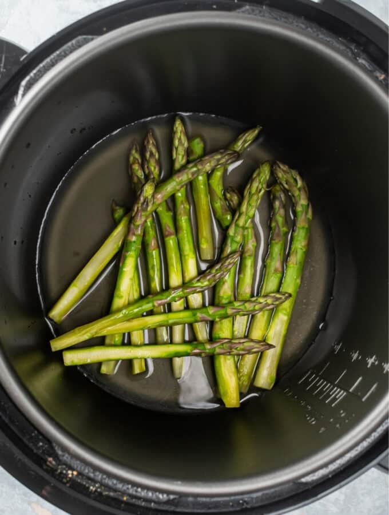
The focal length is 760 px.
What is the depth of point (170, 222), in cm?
53.8
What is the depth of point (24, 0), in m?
0.520
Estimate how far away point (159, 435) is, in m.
0.507
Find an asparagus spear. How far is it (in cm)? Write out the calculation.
Position in the image: (168, 242)
Opposite edges: (151, 131), (180, 376)
Size in pixels = sqrt((180 - 151)^2 + (376 - 131)^2) = 247 px
Physical size: about 17.5 cm
Distance = focal length * physical size / size in pixels = 760 * 17.5 / 247 = 53.8 cm
